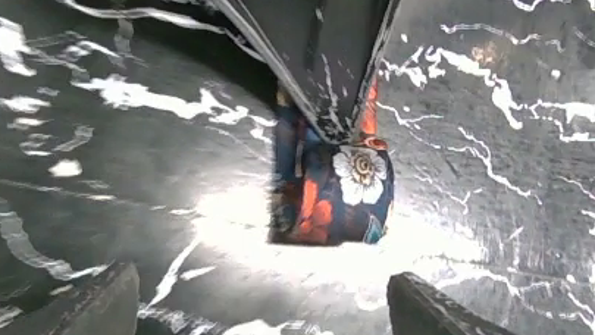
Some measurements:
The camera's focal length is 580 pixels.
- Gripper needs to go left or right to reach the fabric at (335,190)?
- right
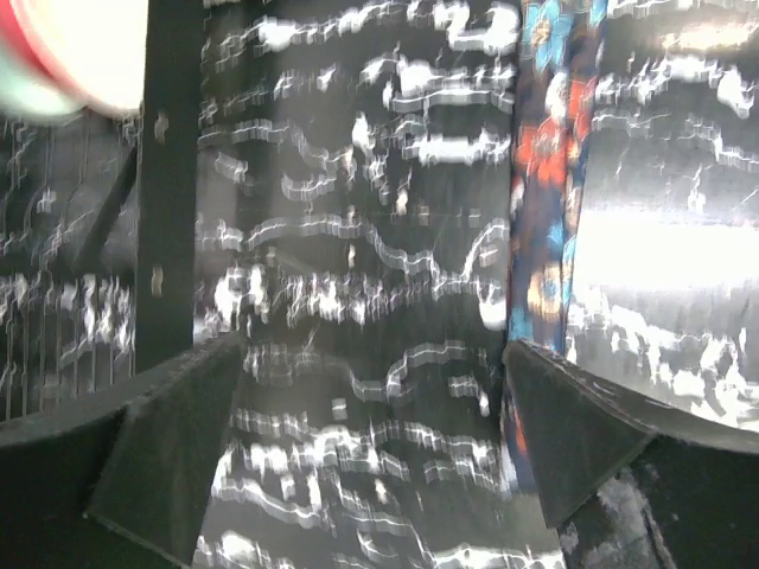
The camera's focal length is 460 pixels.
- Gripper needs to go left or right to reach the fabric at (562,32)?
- right
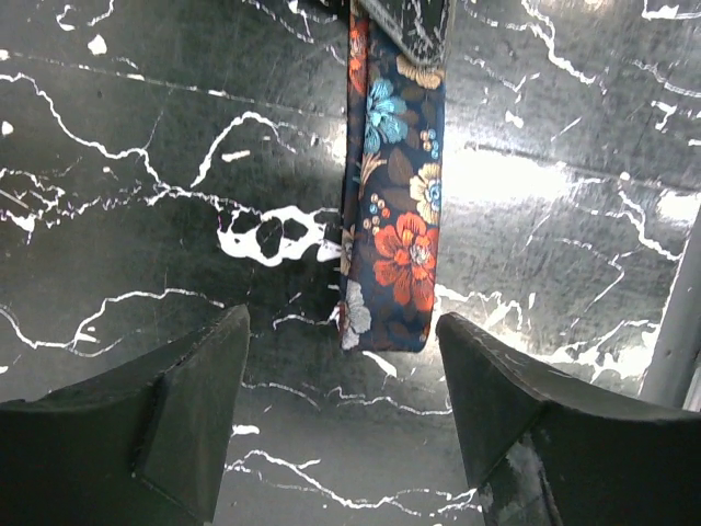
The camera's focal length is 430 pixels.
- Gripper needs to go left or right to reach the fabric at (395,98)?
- right
